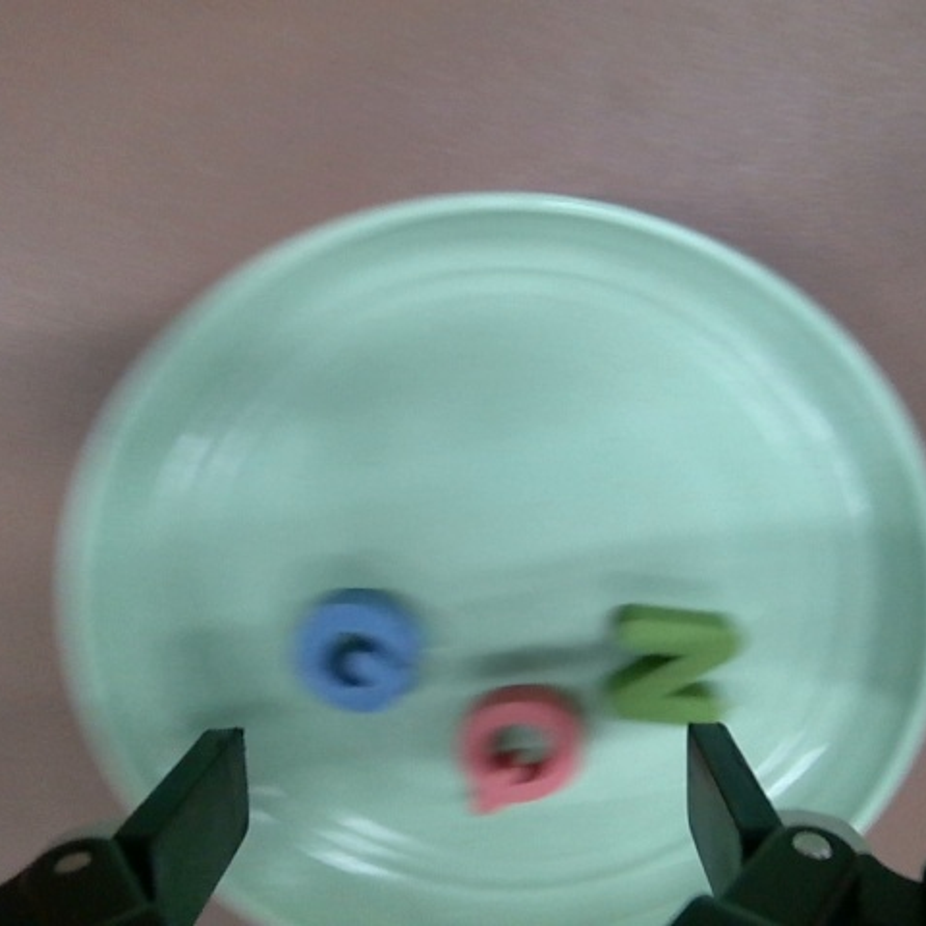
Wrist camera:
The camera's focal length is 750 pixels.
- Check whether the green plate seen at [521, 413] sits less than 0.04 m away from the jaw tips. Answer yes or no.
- no
